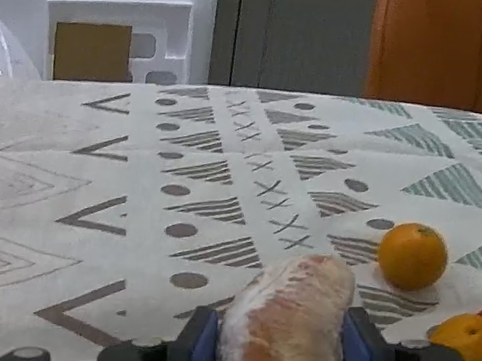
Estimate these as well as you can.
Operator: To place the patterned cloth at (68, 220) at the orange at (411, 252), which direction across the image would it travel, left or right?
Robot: right
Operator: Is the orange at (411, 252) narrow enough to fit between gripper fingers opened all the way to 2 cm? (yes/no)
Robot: no
